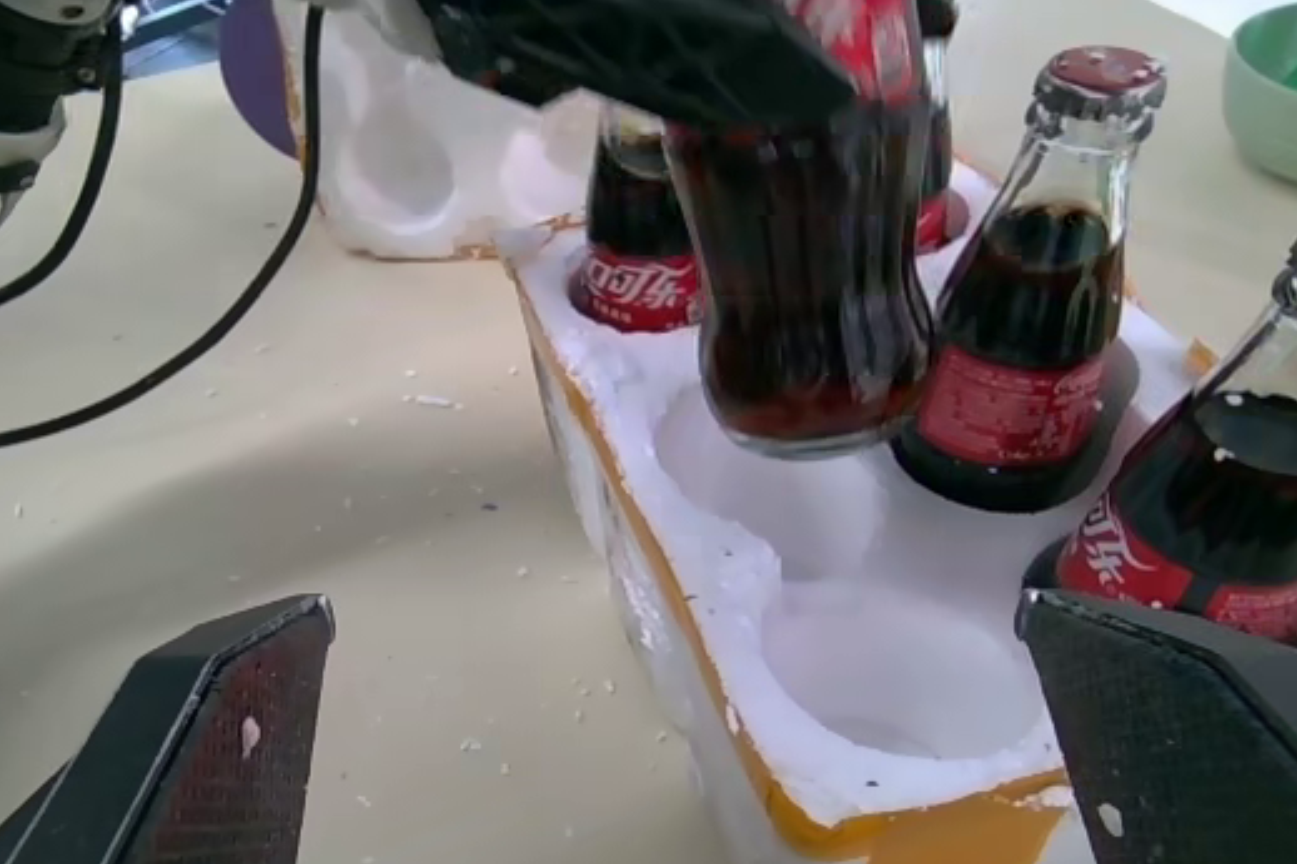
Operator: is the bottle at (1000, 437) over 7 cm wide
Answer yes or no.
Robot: No
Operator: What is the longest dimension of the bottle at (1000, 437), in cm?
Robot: 11.9 cm
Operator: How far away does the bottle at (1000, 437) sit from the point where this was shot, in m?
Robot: 0.275 m
